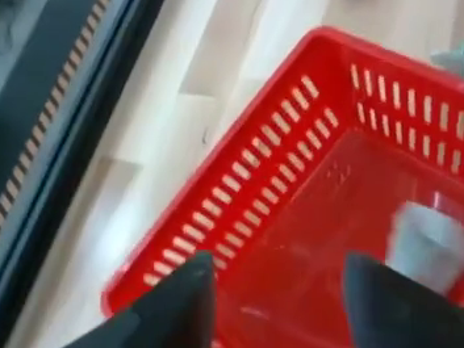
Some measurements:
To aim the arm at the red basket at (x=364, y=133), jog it 5.0 cm to the right and 1.3 cm up.
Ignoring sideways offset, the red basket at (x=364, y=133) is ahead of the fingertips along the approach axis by 11.1 cm.
